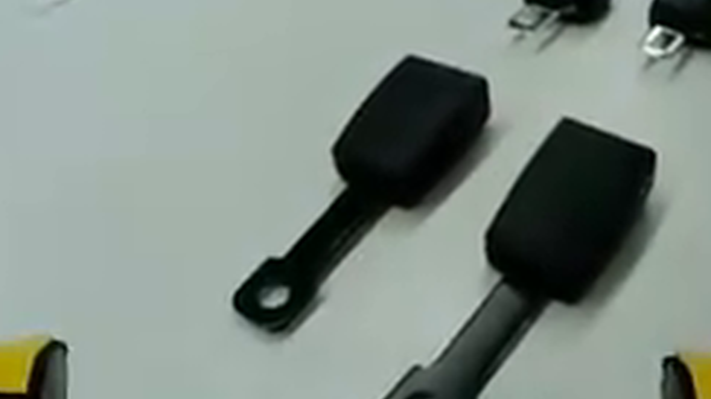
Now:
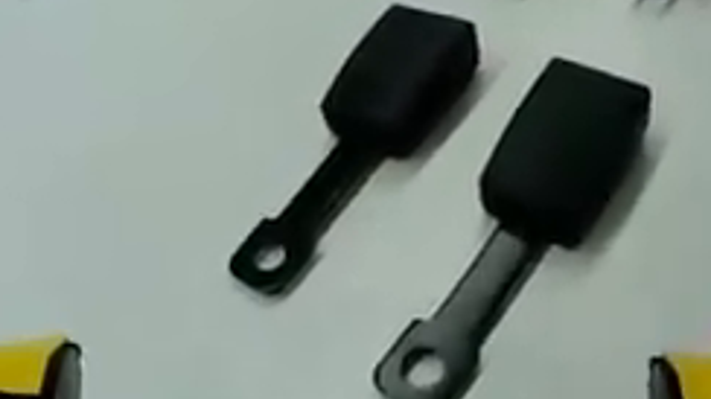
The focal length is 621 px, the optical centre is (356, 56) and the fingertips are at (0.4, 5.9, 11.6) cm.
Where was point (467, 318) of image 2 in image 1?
[466, 367]
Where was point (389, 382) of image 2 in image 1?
out of view
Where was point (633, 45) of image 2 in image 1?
[641, 107]
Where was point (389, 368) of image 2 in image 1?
out of view
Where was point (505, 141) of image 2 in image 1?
[512, 197]
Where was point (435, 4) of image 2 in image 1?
[449, 57]
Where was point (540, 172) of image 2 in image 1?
[545, 229]
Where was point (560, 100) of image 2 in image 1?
[568, 159]
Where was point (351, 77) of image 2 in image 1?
[362, 123]
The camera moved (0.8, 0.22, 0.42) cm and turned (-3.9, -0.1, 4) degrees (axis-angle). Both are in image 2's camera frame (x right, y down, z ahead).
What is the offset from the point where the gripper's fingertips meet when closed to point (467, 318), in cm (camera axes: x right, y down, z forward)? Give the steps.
Same point in image 1: (466, 367)
Lens distortion: too large to triangulate
Depth ≈ 20.5 cm
Right of the camera ≈ 3.9 cm
Down from the camera ≈ 9.3 cm
From the fingertips = (right, down, depth) − fingertips = (3.9, 9.3, 20.5) − (0.4, 5.9, 11.6) = (3.5, 3.4, 8.9) cm
Between the fingers? no
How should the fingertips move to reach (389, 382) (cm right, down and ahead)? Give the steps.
Same point in image 1: out of view, so can't triangulate
Depth ≈ 19.2 cm
Right of the camera ≈ 1.1 cm
Down from the camera ≈ 11.2 cm
From the fingertips = (right, down, depth) − fingertips = (1.1, 11.2, 19.2) − (0.4, 5.9, 11.6) = (0.7, 5.3, 7.6) cm
Between the fingers? no
